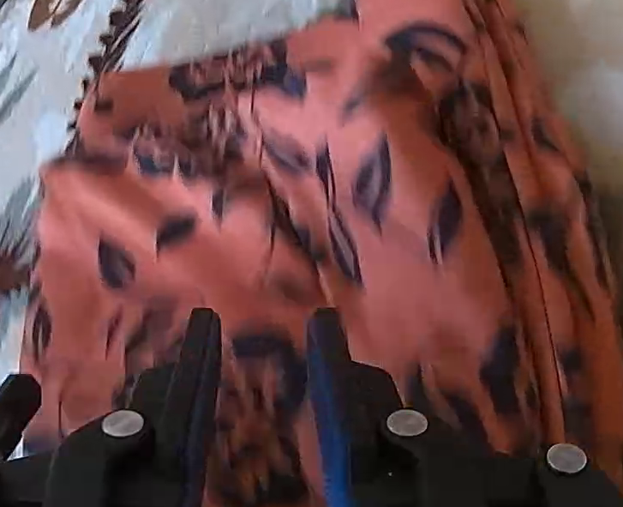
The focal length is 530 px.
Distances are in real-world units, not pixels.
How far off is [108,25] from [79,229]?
225 millimetres

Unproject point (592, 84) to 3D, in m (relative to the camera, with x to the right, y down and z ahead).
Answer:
(0.114, -0.063, 0.182)

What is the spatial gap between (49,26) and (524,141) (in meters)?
0.446

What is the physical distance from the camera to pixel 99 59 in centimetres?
35.6

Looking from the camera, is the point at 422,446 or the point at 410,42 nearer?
the point at 422,446

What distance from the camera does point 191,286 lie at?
0.191 m

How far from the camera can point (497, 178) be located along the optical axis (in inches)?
6.10

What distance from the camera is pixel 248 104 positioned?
8.19 inches

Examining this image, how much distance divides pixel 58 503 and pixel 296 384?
3.83 inches

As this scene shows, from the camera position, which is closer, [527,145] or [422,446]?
[422,446]

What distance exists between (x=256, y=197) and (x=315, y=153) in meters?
0.029

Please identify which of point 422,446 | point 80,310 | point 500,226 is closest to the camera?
point 422,446

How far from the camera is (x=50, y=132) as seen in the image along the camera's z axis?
0.361 m

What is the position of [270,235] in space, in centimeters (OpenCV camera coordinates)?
(-1.4, -0.6, 18.5)

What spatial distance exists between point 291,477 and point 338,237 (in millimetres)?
76

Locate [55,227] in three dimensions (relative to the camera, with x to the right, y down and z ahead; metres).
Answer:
(-0.123, -0.010, 0.234)

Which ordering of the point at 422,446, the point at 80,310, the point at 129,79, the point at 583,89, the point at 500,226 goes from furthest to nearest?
1. the point at 129,79
2. the point at 80,310
3. the point at 583,89
4. the point at 500,226
5. the point at 422,446

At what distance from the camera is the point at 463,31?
0.178 metres

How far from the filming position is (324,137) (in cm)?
17.5

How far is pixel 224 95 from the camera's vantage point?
24.3 cm

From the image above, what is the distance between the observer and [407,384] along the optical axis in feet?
0.465

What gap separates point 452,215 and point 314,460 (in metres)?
0.080
